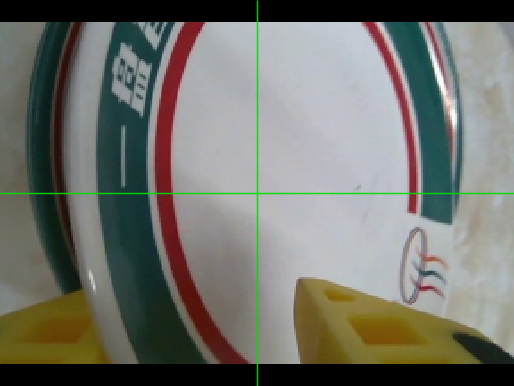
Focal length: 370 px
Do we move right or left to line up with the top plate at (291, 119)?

right

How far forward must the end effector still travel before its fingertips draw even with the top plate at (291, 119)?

5.0 cm

